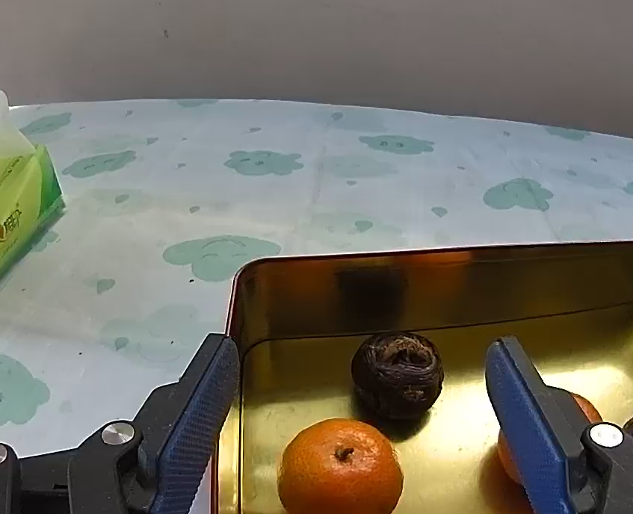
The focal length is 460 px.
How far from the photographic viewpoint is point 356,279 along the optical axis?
0.195 m

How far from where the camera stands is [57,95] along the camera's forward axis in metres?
0.650

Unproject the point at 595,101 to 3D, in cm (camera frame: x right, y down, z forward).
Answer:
(38.4, -21.2, 52.5)

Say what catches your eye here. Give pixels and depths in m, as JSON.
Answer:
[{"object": "gold tin", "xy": [620, 284], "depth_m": 0.213}, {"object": "loose orange", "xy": [340, 478], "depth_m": 0.128}]

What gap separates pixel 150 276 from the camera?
25.4cm

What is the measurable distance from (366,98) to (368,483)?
0.539m

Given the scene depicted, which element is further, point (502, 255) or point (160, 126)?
point (160, 126)

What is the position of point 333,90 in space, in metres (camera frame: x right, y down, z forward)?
(0.021, -0.223, 0.587)

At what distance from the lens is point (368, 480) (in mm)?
129

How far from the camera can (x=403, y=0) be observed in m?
0.504

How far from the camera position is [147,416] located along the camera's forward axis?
84 millimetres

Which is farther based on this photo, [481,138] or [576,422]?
[481,138]

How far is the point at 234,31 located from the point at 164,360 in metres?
0.499

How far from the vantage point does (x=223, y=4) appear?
0.540m

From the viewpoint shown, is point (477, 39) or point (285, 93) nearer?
point (477, 39)

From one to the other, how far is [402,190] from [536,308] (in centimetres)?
15.2

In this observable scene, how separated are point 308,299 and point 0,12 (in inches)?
31.32

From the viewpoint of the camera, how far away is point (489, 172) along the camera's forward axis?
36.3cm
